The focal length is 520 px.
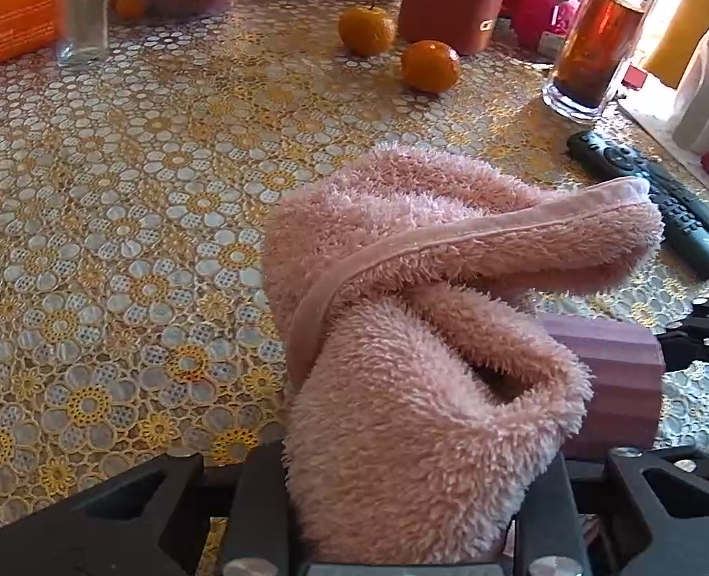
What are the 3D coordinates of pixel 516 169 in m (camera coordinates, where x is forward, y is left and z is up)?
(0.364, -0.118, 0.087)

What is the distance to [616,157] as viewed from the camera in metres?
0.38

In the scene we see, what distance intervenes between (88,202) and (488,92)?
0.35 metres

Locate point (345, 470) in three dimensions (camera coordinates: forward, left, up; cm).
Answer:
(7.9, 0.2, -2.9)

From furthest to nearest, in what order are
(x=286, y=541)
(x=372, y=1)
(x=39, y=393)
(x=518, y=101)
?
(x=372, y=1)
(x=518, y=101)
(x=39, y=393)
(x=286, y=541)

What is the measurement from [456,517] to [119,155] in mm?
306

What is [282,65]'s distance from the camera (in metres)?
0.41

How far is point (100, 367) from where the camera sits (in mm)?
208

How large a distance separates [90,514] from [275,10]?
1.766 feet

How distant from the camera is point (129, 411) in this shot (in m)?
0.20

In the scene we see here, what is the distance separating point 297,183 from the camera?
309mm

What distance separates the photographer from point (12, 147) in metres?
0.29

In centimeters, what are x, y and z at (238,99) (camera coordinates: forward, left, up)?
(36.2, 8.7, 13.8)

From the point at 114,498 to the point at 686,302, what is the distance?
35.3 cm

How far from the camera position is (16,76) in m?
0.35

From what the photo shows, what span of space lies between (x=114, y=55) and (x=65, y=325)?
0.930 ft

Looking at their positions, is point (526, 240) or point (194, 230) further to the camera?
point (194, 230)

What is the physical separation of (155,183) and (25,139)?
119 mm

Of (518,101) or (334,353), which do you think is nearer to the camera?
(334,353)

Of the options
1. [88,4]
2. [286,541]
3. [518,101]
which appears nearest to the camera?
[286,541]

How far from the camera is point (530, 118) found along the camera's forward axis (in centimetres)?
42.7

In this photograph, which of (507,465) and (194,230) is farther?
(194,230)

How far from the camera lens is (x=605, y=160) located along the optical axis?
0.37 m
